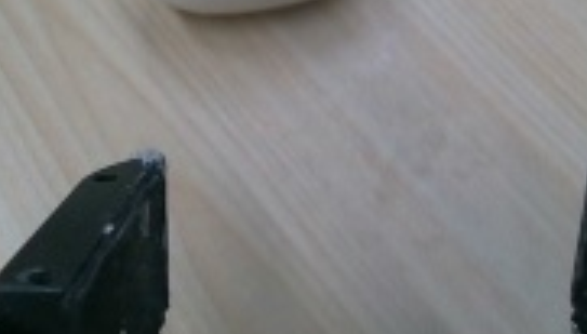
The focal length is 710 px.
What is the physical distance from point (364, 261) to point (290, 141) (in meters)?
0.03

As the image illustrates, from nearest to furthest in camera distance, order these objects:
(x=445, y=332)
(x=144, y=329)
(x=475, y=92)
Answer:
(x=144, y=329) < (x=445, y=332) < (x=475, y=92)

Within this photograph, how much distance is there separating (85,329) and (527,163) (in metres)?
0.11

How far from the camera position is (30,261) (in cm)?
7.0

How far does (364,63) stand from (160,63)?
46mm

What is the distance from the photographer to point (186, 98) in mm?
157

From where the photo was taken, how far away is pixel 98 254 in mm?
72

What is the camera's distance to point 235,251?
14.3 centimetres

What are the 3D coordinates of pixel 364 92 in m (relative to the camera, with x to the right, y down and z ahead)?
(0.016, -0.017, 0.157)

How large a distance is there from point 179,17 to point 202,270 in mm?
61

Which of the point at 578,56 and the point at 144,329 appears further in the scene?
the point at 578,56

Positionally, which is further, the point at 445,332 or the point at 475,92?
the point at 475,92

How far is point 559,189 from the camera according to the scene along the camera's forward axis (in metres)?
0.15

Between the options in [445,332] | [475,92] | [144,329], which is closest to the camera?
[144,329]

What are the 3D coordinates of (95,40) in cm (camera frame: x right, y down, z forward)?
(-4.6, -2.9, 16.3)

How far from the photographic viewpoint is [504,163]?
15.0cm

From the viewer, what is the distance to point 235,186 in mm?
148

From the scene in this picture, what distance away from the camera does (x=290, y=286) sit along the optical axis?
5.51 inches

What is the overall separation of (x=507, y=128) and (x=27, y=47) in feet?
0.36

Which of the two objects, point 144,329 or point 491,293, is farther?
point 491,293

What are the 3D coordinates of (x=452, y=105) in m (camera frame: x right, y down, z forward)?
(0.035, -0.014, 0.156)

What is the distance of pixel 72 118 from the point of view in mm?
155
